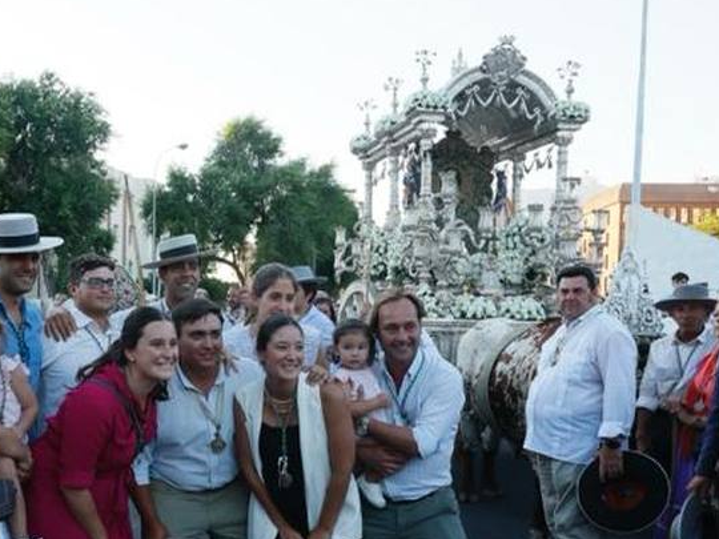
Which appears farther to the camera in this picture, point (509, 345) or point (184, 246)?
point (509, 345)

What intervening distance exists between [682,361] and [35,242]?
3.70 m

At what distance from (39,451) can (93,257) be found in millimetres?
1503

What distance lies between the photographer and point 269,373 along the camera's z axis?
141 inches

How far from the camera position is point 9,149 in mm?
26112

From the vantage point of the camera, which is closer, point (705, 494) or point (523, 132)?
point (705, 494)

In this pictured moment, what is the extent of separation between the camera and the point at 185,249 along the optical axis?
556cm

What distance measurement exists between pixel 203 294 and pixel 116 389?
1.19 meters

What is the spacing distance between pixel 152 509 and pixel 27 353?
0.88 metres

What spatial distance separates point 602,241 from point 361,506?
16.1 meters

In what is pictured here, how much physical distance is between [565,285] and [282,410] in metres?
2.28

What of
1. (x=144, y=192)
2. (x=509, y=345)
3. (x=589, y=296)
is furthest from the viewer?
(x=144, y=192)

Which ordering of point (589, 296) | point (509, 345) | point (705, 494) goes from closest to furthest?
1. point (705, 494)
2. point (589, 296)
3. point (509, 345)

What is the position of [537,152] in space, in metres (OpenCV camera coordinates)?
(3.07, -2.01, 17.63)

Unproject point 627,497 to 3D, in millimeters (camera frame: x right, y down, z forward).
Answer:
(1323, 1140, 4873)

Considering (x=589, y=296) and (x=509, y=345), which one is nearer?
(x=589, y=296)

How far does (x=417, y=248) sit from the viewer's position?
1672 centimetres

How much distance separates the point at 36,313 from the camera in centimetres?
407

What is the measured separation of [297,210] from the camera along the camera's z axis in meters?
36.7

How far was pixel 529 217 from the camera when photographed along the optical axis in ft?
58.4

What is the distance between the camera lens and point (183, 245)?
18.2 feet

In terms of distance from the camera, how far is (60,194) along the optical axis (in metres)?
26.5

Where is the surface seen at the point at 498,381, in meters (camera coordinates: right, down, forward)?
(1.09, 0.90, 7.75)
